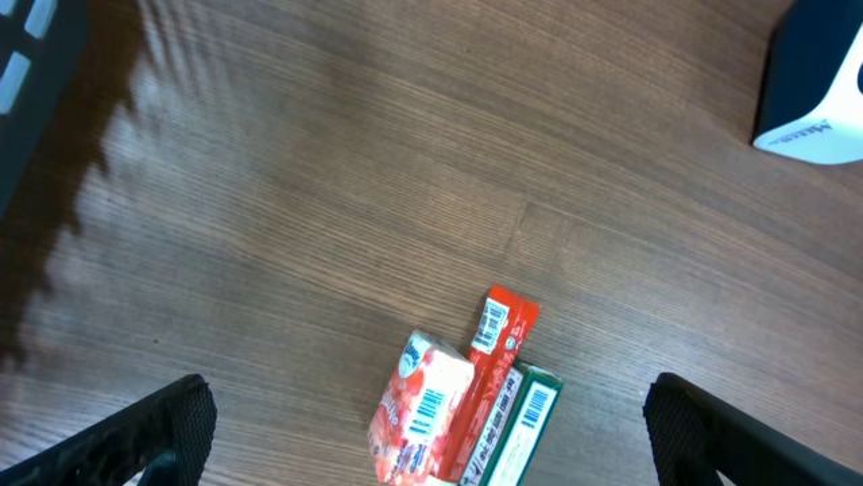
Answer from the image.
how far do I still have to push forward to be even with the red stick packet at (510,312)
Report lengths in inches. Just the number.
6.4
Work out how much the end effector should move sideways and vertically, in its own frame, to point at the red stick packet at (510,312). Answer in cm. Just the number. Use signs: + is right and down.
(+5.0, +9.1)
